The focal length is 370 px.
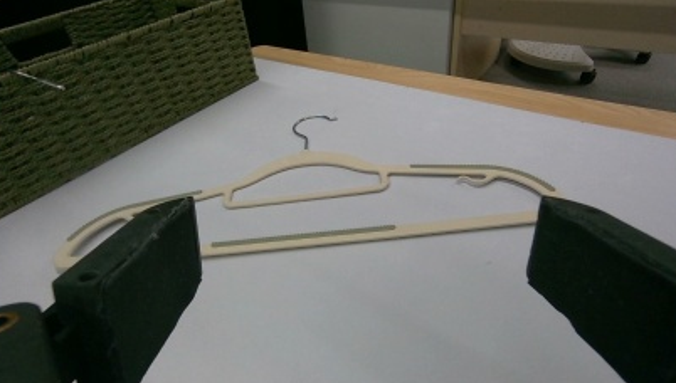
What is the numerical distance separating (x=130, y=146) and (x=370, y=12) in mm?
1370

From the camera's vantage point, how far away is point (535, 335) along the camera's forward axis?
0.700 feet

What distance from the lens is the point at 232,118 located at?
46.8cm

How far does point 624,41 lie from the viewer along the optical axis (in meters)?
1.152

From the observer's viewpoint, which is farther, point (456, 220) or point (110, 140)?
point (110, 140)

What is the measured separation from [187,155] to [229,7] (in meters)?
0.215

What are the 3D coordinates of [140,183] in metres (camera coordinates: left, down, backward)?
(0.207, -0.008, -0.377)

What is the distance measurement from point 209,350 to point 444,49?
150.9 centimetres

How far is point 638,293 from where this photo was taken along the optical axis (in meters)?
0.066

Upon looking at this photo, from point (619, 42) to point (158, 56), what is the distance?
4.466 feet

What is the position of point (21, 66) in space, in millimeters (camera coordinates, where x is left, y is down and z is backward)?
(463, -183, -519)

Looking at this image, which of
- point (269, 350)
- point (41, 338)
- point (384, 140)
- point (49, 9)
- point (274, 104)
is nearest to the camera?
point (41, 338)

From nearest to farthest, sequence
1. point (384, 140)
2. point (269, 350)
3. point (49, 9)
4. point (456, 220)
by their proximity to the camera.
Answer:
point (269, 350), point (456, 220), point (384, 140), point (49, 9)

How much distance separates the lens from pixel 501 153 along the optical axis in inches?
13.65

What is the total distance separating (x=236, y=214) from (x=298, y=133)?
13.5 cm

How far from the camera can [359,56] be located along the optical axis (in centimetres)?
169.8

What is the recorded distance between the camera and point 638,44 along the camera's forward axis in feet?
3.730

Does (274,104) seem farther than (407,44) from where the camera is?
No

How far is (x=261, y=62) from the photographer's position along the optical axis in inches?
24.04

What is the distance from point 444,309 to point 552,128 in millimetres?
244

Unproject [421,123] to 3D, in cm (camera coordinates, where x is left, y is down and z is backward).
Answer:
(-9.2, -7.5, -40.5)

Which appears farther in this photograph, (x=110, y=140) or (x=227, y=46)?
(x=227, y=46)

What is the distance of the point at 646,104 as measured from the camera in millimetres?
1457
